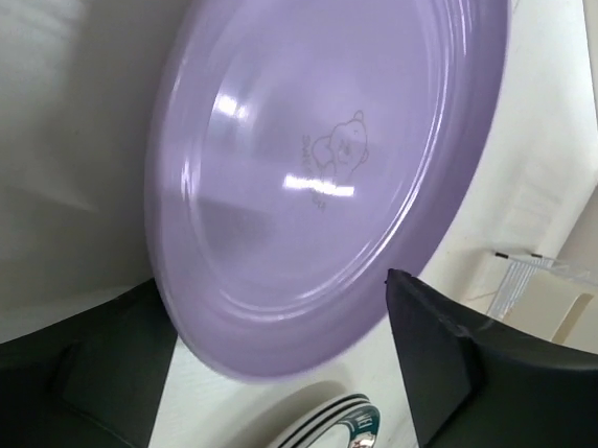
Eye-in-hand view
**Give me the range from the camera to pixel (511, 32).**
26.0 centimetres.

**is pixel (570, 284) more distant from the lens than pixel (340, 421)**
Yep.

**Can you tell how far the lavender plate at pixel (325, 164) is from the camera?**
17.2 centimetres.

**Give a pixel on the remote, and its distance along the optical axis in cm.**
I can't find the remote in this picture.

